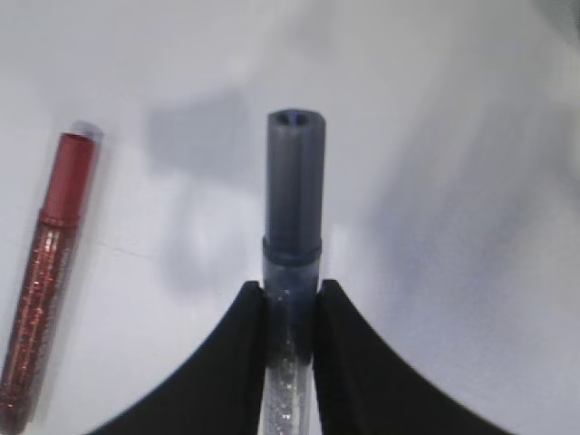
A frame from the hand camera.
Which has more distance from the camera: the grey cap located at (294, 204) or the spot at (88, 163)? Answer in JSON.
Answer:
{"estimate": "spot at (88, 163)"}
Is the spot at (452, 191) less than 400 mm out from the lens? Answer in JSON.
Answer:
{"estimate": true}
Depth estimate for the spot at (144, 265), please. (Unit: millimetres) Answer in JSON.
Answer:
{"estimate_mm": 179}
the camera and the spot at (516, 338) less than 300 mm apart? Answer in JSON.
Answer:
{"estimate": true}
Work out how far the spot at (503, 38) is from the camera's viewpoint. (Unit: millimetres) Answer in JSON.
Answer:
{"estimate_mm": 158}
